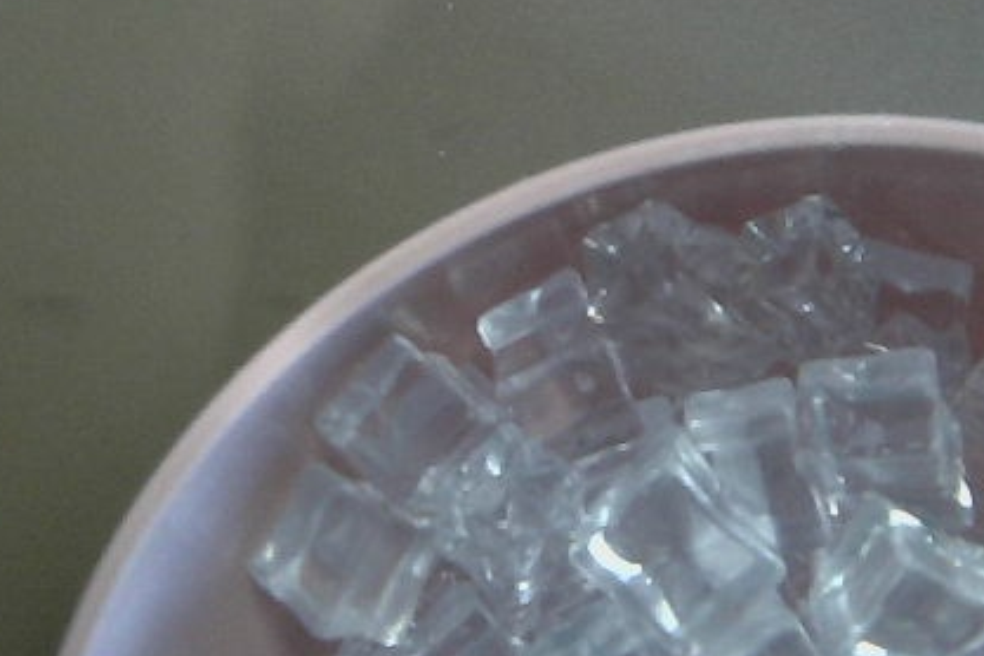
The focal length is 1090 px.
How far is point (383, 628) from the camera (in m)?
0.18
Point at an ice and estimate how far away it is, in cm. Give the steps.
Location: (338, 560)
Edges: (277, 525), (413, 601)
Span in pixels = √((413 - 277)² + (601 - 525)²) = 156 px
Real span ≈ 2.6 cm
Depth = focal length × real span / span in pixels = 1090 × 2.6 / 156 = 18.2 cm
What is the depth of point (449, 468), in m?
0.17
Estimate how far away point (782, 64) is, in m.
0.23
